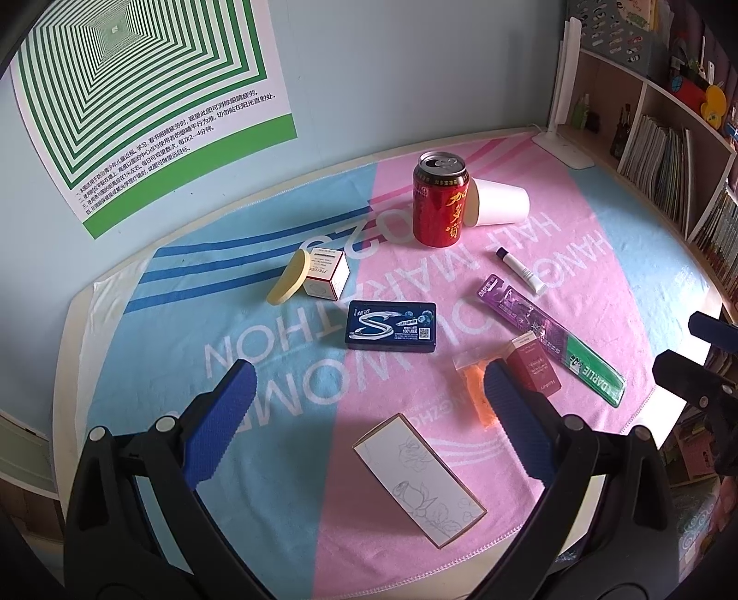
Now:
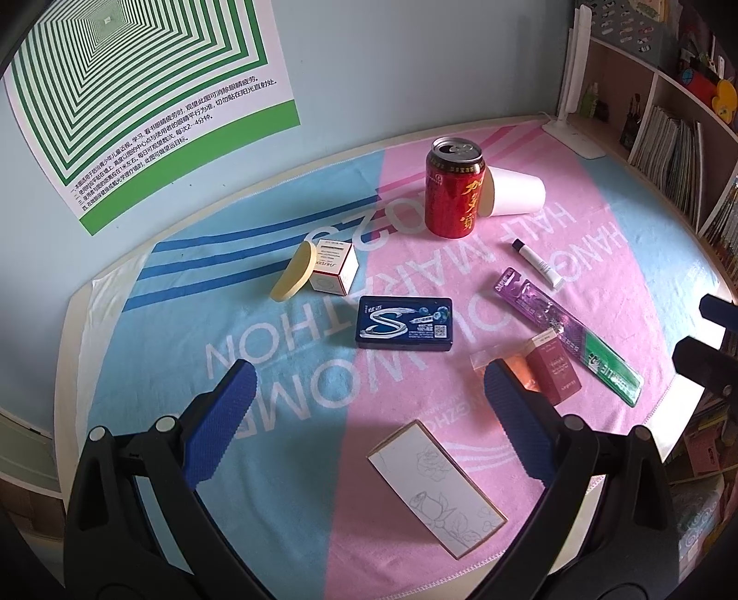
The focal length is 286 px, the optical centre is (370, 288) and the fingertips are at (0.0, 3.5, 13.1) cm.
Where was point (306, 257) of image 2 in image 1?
[300, 264]
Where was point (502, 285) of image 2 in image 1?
[484, 291]
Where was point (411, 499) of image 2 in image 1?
[394, 488]
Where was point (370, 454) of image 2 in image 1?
[356, 444]
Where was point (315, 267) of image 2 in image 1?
[308, 273]
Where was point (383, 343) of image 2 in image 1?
[371, 344]
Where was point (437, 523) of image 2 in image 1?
[418, 512]
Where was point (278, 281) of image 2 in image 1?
[274, 287]
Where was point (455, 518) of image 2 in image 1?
[436, 508]
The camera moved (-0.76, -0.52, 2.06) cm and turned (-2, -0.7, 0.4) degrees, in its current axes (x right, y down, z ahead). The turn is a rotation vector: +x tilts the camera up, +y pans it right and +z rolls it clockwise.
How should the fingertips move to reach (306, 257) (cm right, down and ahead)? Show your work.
Same point in image 1: (300, 264)
Lens distortion: small
Corrected for the turn = (300, 264) rotated by (2, 0.7, -0.4) degrees = (303, 254)
Parallax in x = 303 - 306 = -3 px, too small to triangulate
Depth by eye: about 28.8 cm
Right of the camera: about -6.6 cm
Down from the camera: about -3.2 cm
Offset = (right, down, depth) - fingertips = (-6.6, -3.2, 28.8) - (0.0, 3.5, 13.1) = (-6.6, -6.7, 15.7) cm
Would closing now pinch that exact spot? no
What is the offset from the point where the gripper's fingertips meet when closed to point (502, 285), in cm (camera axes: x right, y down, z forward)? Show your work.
Same point in image 1: (484, 291)
Lens distortion: too large to triangulate
Depth by eye: about 28.7 cm
Right of the camera: about 14.3 cm
Down from the camera: about -0.3 cm
Offset = (right, down, depth) - fingertips = (14.3, -0.3, 28.7) - (0.0, 3.5, 13.1) = (14.3, -3.8, 15.6) cm
Would closing now pinch that exact spot? no
